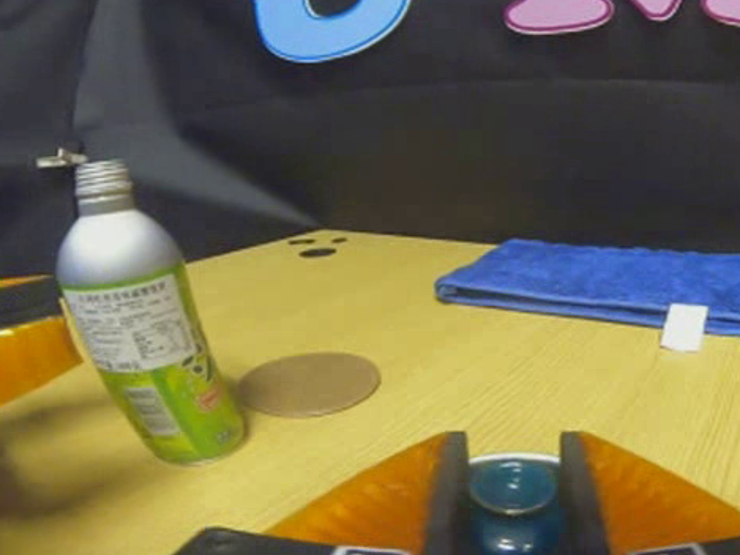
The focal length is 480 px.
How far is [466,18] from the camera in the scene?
425 mm

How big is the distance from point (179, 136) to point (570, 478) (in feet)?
2.654

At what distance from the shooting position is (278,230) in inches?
32.57

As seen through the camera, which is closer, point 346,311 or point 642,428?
point 642,428

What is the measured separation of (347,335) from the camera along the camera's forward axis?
0.376 metres

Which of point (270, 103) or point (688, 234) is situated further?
point (270, 103)

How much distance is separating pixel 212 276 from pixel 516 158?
421mm

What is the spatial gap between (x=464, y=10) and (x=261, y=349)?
16.61 inches

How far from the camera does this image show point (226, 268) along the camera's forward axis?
64.4 centimetres

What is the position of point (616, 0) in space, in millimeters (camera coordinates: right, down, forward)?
(201, -297, 322)

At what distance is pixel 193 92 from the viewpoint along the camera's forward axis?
702 mm

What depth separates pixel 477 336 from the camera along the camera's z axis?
33.9 cm

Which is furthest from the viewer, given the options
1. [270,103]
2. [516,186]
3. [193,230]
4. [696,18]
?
[193,230]

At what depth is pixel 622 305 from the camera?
0.329 m

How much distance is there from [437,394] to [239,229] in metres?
0.656

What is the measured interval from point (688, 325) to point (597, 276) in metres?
0.113

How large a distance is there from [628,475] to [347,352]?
263 mm

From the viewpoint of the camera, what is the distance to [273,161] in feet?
2.435

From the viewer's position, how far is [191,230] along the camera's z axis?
0.811 metres

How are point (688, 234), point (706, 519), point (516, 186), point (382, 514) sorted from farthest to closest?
point (516, 186)
point (688, 234)
point (382, 514)
point (706, 519)

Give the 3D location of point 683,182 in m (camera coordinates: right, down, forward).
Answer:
(0.291, -0.107, 0.374)

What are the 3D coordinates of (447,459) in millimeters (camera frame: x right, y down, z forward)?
(19, 57, 122)

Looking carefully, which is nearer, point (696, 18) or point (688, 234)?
point (696, 18)
